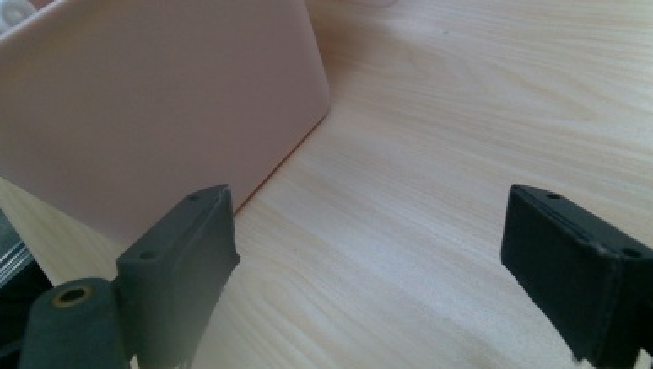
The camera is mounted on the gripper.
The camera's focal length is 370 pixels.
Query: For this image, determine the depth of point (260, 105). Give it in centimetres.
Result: 18.6 cm
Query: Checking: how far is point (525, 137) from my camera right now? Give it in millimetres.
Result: 188 mm
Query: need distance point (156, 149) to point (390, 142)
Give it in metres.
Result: 0.122 m
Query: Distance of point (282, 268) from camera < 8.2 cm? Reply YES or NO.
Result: NO
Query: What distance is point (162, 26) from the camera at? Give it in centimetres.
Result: 13.3 cm
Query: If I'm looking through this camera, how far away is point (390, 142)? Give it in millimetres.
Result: 210 mm
